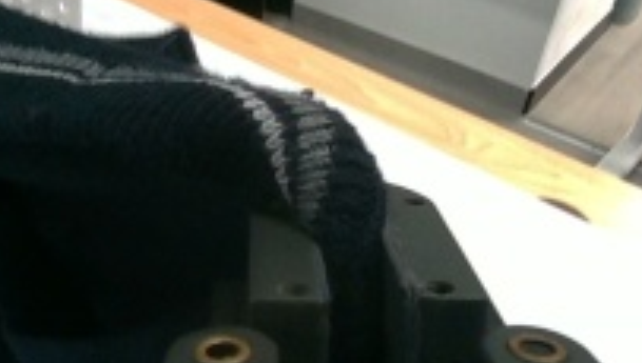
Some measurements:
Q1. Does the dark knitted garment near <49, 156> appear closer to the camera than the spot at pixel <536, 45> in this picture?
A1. yep

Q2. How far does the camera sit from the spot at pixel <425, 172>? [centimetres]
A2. That's 47.1 centimetres.

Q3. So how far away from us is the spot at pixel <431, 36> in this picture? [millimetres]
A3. Somewhere near 1906 millimetres.

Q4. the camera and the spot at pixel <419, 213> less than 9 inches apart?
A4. yep

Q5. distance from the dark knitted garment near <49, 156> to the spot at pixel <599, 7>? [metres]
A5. Close to 2.302 metres.

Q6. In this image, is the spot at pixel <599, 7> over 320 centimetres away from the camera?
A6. nope

